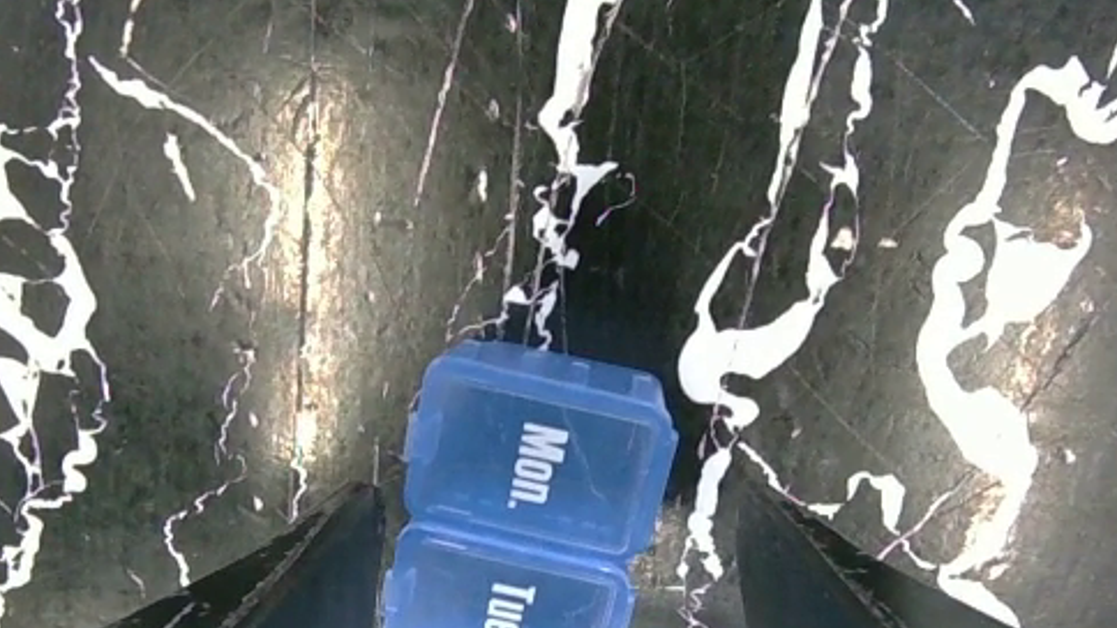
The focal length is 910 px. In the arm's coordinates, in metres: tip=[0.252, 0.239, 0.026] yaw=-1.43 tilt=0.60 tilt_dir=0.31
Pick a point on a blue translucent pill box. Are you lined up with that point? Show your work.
Blue translucent pill box: at (515, 587)
Where the gripper would land, going straight down: (559, 494)
Gap right in the picture ≈ -0.006 m
Gap up in the picture ≈ -0.013 m
Picture right, in the arm's axes = (cos(yaw), sin(yaw)) = (cos(-1.43), sin(-1.43)) = (0.140, -0.990)
Picture up, in the arm's axes = (-sin(yaw), cos(yaw)) = (0.990, 0.140)
Move = gap right × picture right + gap up × picture up = -0.006 × (0.140, -0.990) + (-0.013) × (0.990, 0.140) = (-0.014, 0.004) m
Target = tip + move = (0.252, 0.239) + (-0.014, 0.004) = (0.238, 0.243) m
Length of the move = √((-0.014)² + 0.004²) = 0.015 m
Lined up (within 0.02 m)? 0.015 < 0.02, so yes
